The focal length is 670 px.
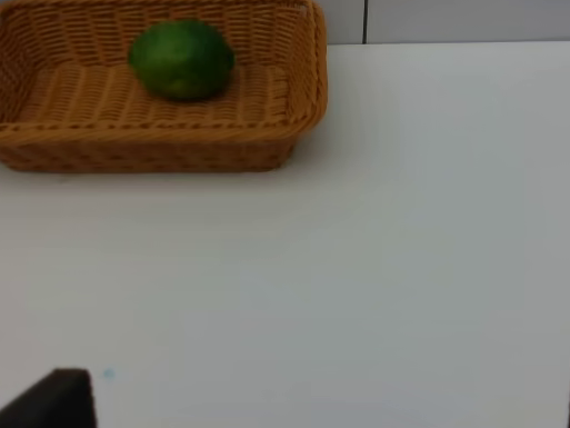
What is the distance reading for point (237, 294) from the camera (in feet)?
1.564

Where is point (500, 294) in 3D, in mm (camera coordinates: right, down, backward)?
(151, 56, -471)

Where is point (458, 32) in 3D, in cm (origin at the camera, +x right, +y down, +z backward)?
(17.5, -18.3, -68.3)

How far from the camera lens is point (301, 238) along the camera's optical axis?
0.512 m

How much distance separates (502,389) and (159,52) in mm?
385

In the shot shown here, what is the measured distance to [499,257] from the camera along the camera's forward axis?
494 mm

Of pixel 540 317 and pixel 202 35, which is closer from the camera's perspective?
pixel 540 317

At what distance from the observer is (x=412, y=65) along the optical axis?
667 mm

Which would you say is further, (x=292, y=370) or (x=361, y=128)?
(x=361, y=128)

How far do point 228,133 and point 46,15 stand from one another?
25.9cm

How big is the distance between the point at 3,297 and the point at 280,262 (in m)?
0.193

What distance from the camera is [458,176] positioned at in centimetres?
55.5

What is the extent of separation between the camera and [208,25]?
0.609 m

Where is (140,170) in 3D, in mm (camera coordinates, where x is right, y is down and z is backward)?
(-118, -35, -559)

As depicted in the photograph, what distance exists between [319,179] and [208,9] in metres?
0.206

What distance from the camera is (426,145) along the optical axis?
584 mm

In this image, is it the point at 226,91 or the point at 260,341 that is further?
the point at 226,91

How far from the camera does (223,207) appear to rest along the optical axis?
0.537 metres

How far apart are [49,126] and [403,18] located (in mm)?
357

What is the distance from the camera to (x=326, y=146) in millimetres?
585

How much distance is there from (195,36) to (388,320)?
299 millimetres
